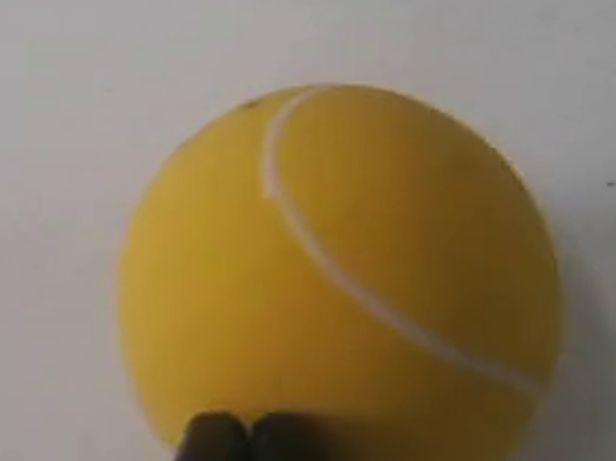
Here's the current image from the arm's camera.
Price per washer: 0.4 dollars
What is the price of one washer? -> One washer costs 0.4 dollars.
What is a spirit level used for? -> A spirit level is used to check whether a surface is perfectly horizontal or vertical.
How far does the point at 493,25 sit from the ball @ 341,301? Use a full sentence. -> From the ball @ 341,301 to the point at 493,25 it is 11 cm.
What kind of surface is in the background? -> A plain, pale grey-white surface
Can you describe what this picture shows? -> A yellow ball with a curved white line sits on a pale surface, with two dark gripper tips at the bottom edge of the view.
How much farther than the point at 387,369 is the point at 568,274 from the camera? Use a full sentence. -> The range offset of the point at 568,274 beyond the point at 387,369 is 6 cm.
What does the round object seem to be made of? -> Foam or rubber, by the look of it
